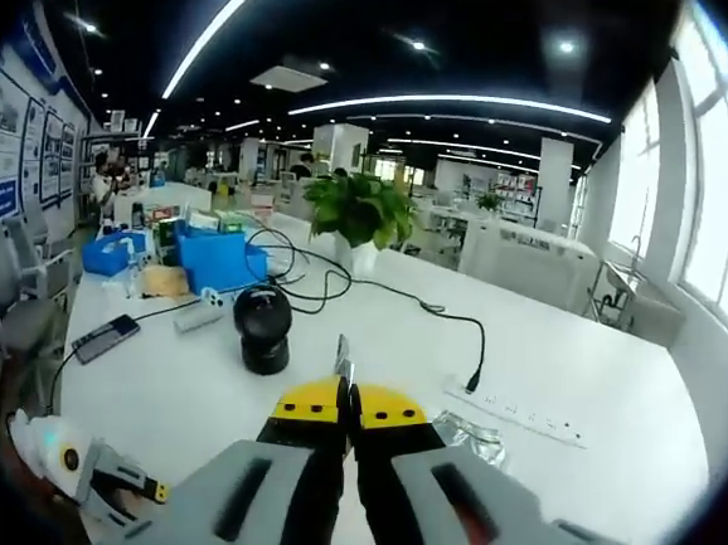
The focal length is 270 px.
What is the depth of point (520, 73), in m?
2.300
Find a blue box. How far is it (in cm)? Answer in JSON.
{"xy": [213, 258], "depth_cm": 55.3}
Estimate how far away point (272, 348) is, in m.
0.381
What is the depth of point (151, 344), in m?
0.363
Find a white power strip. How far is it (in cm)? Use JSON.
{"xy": [543, 424], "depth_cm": 28.5}
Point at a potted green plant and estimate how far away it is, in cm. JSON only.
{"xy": [359, 208], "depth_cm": 74.1}
